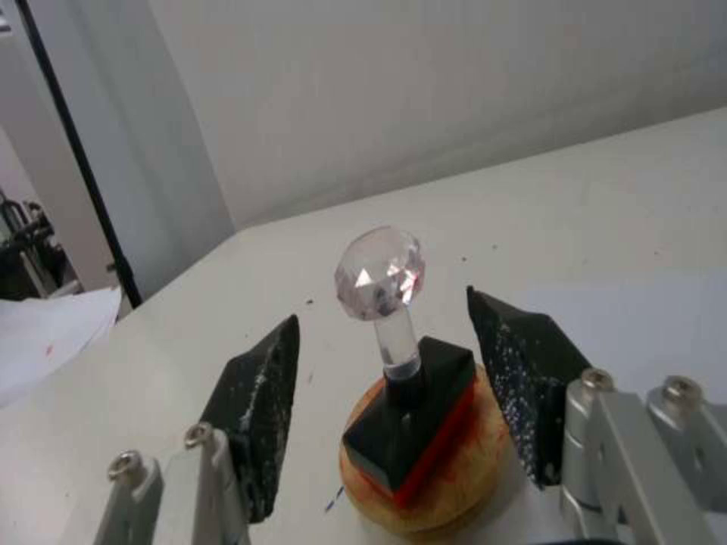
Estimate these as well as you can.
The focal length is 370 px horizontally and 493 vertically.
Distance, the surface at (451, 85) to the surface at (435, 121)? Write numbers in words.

five centimetres

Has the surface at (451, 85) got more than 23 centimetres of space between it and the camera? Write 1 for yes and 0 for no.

1

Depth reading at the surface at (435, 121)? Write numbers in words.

fifty-five centimetres

